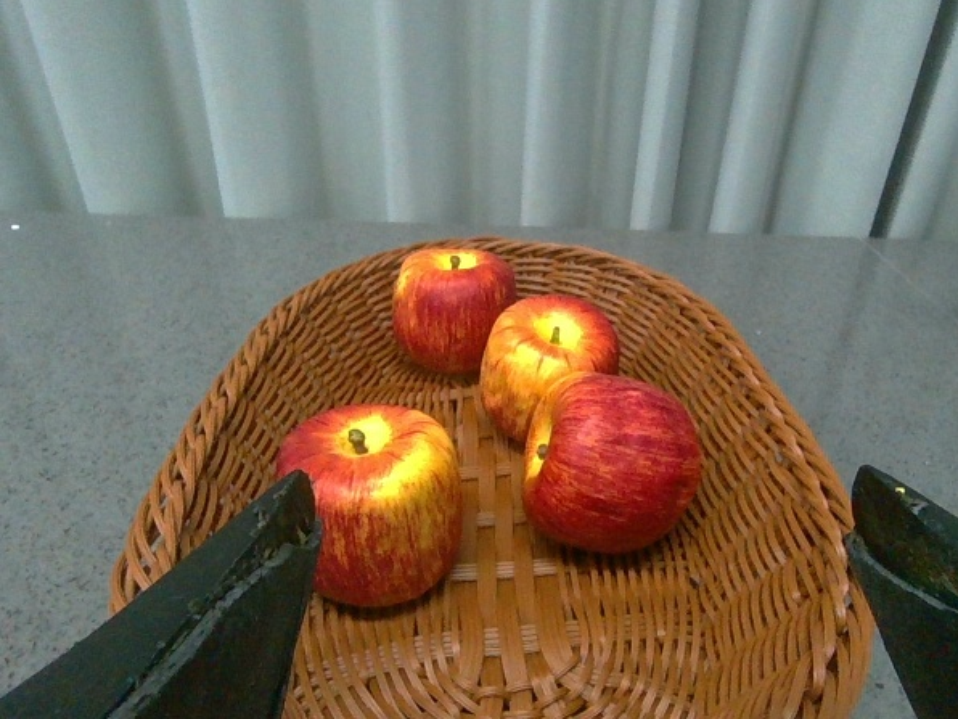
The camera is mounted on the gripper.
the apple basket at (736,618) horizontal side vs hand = right
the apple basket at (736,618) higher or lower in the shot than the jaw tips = lower
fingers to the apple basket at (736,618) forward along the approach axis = 6.7 centimetres
